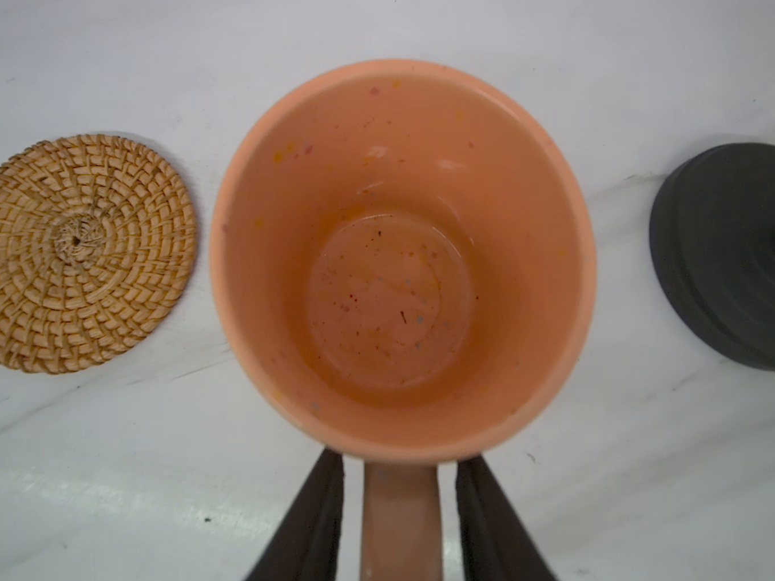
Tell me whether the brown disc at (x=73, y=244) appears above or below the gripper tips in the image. above
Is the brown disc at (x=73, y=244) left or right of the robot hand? left
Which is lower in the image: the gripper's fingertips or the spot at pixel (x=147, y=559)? the spot at pixel (x=147, y=559)
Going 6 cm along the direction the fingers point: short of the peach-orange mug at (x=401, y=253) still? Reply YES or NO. YES
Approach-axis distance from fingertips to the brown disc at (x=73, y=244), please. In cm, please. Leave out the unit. 9.8
